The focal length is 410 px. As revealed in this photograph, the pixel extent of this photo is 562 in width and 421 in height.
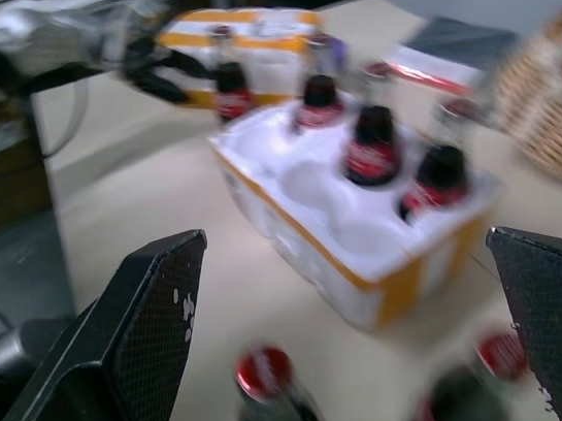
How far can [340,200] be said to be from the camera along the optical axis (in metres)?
0.37

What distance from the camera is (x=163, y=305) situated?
0.07 meters

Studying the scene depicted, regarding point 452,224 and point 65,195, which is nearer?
point 452,224

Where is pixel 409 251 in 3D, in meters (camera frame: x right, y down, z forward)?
(0.096, 0.030, 0.301)

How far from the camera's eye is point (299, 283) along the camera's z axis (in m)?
0.40

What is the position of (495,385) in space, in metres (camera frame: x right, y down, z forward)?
(0.100, 0.081, 0.184)

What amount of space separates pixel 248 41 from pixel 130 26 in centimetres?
15.6

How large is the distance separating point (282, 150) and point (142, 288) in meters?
0.36

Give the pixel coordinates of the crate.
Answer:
(363, 251)

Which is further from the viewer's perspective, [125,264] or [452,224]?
[452,224]

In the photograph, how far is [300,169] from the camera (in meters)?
0.39

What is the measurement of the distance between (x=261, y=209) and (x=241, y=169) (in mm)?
43

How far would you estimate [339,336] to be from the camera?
1.163 feet

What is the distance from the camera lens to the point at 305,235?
32.8 cm

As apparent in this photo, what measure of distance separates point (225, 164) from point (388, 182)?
16.6cm

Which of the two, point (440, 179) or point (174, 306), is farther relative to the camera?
point (440, 179)

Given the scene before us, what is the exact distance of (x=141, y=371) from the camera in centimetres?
6.4

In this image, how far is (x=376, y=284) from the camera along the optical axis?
11.44 inches
